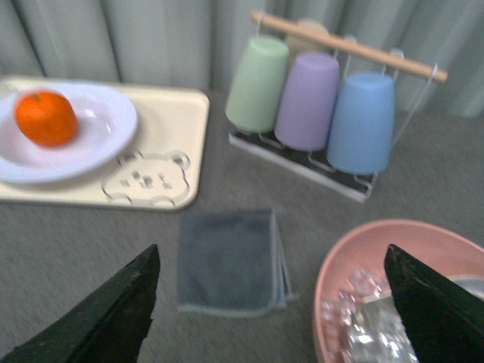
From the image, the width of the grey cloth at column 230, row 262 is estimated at 12.4 cm.
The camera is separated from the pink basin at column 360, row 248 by 29.6 cm.
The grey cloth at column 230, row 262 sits 34.5 cm from the camera.
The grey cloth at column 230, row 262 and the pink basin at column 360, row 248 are 14.1 cm apart.
